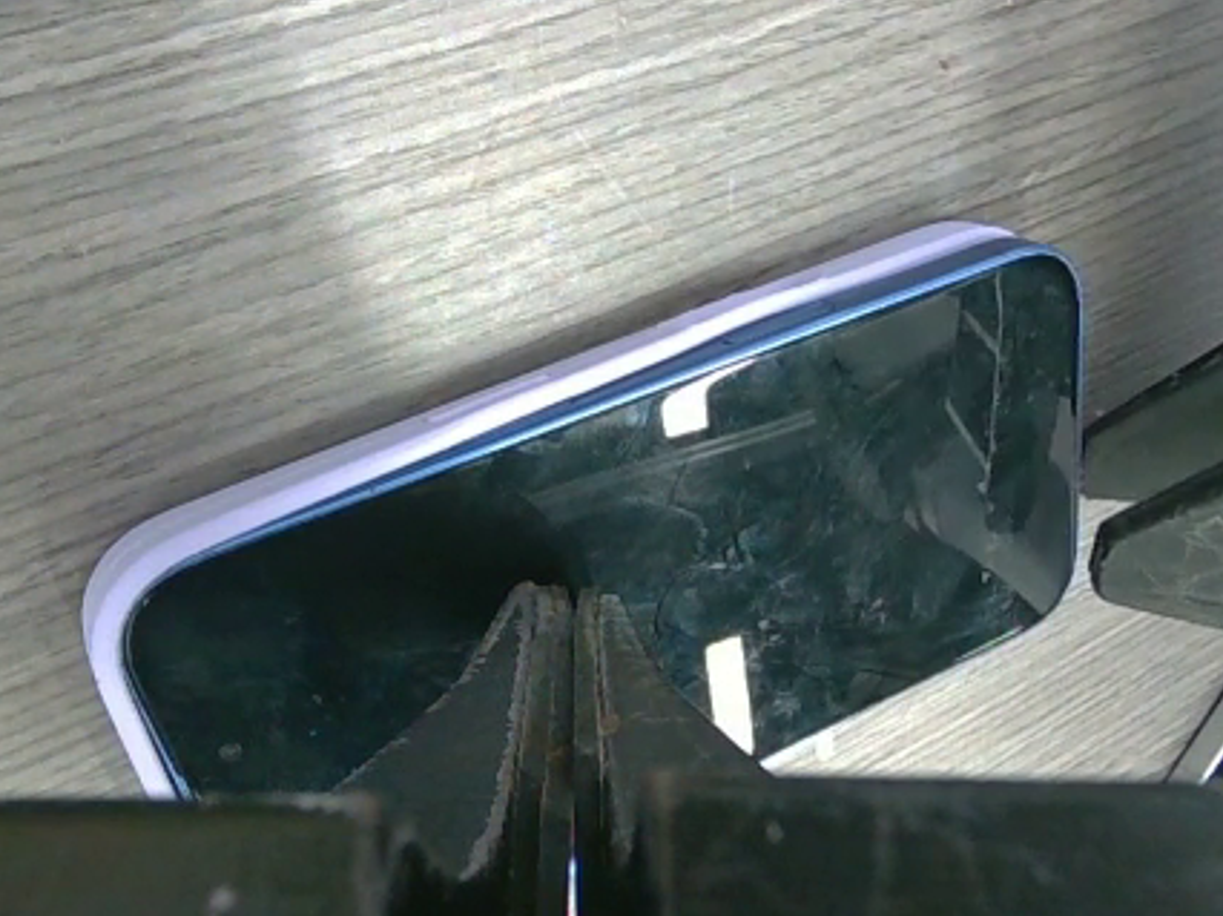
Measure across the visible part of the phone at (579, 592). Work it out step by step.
True size ≈ 15.1 cm
Endpoints: (133, 763), (1078, 403)
Size in the image = √((1078 - 133)² + (763 - 403)²) = 1011 px
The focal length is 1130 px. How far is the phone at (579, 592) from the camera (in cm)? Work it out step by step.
Distance from the camera = focal length × true size / size in the image = 1130 × 15.1 / 1011 = 16.9 cm
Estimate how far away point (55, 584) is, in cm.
13.7
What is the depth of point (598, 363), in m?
0.155
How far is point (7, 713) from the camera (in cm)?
13.9
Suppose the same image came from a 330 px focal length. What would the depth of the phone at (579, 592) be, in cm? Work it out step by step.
Distance from the camera = focal length × true size / size in the image = 330 × 15.1 / 1011 = 4.9 cm
